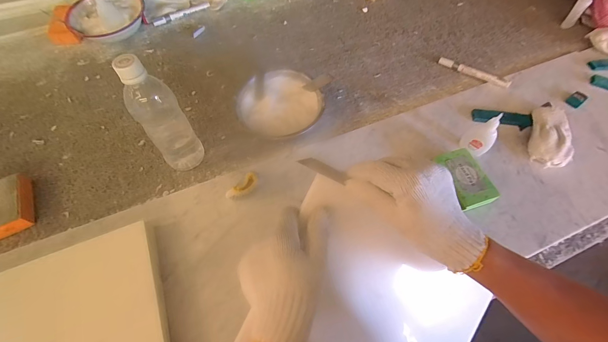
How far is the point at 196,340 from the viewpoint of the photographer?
1.230ft

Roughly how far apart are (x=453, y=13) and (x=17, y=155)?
0.968 metres

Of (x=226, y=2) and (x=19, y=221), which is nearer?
(x=19, y=221)

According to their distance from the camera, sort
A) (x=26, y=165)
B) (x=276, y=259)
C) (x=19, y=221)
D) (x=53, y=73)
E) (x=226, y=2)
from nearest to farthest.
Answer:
(x=276, y=259), (x=19, y=221), (x=26, y=165), (x=53, y=73), (x=226, y=2)

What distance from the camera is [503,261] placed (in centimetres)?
28.0

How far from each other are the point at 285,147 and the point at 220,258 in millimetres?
218

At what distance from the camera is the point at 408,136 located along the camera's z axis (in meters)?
0.530

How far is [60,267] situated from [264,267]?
326 millimetres

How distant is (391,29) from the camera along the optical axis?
0.682 m

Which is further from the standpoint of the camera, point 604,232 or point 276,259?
point 604,232

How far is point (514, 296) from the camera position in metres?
0.277

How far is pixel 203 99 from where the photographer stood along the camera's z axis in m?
0.583

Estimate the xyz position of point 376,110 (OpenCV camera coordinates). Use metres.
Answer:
(0.142, -0.119, 0.562)

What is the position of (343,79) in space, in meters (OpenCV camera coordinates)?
(0.084, -0.194, 0.608)

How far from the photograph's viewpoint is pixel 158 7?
701 mm

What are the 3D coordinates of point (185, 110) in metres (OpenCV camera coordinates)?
(-0.233, -0.119, 0.567)

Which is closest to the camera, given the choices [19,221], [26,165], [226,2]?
[19,221]

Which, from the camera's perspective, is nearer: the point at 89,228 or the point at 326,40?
the point at 89,228

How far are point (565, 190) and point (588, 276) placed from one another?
3.413ft

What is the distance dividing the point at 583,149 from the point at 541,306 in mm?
391

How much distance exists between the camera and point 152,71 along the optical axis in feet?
2.026

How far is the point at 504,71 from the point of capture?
0.607 m

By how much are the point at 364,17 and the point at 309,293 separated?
0.668m
